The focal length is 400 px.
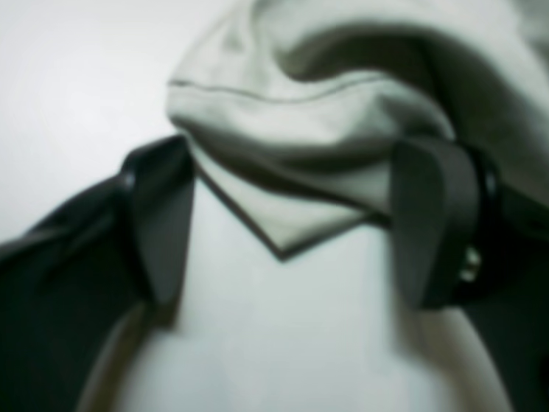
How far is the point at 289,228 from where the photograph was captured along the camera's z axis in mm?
110

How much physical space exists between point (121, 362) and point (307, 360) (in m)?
0.05

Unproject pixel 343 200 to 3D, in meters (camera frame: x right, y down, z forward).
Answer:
(0.019, -0.002, 0.109)

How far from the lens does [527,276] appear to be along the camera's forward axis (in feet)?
0.23

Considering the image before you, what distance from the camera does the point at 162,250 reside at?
9.3 cm

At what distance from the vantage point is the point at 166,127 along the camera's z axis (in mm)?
120

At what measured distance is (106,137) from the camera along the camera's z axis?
0.387 feet

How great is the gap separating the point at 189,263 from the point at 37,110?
0.202ft

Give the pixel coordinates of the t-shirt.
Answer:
[481,50]

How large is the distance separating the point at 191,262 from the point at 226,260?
1.1 centimetres

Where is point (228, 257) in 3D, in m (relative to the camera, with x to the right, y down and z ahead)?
(-0.013, 0.014, 0.115)

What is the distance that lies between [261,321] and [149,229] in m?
0.04

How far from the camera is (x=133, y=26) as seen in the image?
0.13 meters

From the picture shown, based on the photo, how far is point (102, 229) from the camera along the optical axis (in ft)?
0.26

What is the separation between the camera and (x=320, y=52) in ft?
0.33
